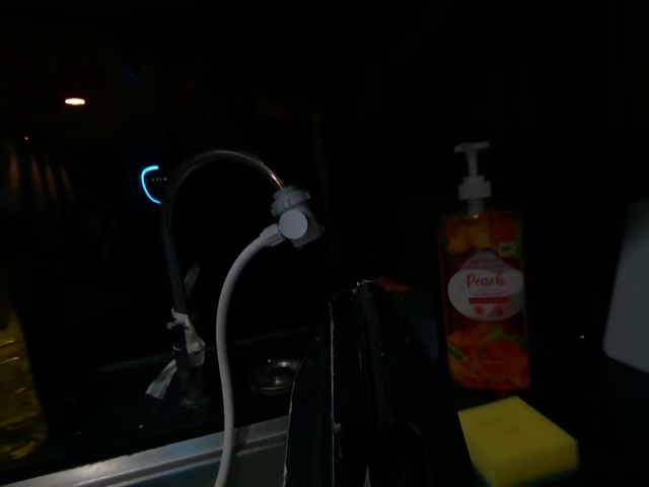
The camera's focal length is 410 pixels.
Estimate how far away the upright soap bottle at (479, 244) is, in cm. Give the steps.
Actual size ≈ 27.0 cm
Edge pixels: (473, 143), (489, 388)
Size in the image = √((489 − 473)² + (388 − 143)²) = 246 px
Depth = focal length × actual size ÷ size in the image = 410 × 27.0 ÷ 246 = 45.0 cm
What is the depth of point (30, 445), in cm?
44.6
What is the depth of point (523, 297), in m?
0.428
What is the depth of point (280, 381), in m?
0.515
